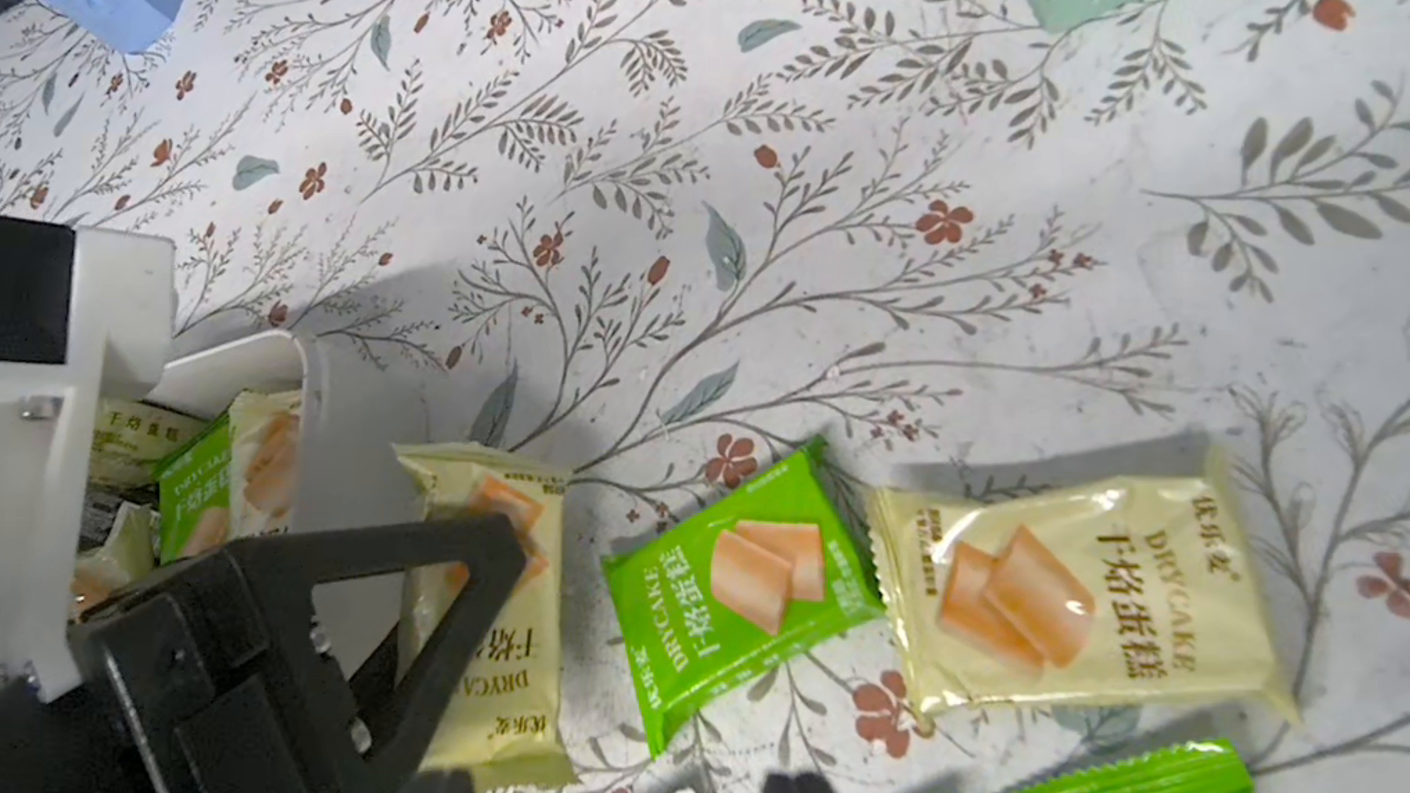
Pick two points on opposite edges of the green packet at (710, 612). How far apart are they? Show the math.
Real span ≈ 6.9 cm
Opposite edges: (629, 661), (847, 532)
Apparent span = √((847 - 629)² + (661 - 532)²) = 253 px
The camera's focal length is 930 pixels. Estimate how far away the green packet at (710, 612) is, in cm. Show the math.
Depth = focal length · real span / apparent span = 930 · 6.9 / 253 = 25.4 cm
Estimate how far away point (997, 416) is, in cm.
25.2
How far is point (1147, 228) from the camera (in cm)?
25.2
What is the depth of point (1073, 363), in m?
0.248
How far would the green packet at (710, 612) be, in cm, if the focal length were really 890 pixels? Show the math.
Depth = focal length · real span / apparent span = 890 · 6.9 / 253 = 24.3 cm
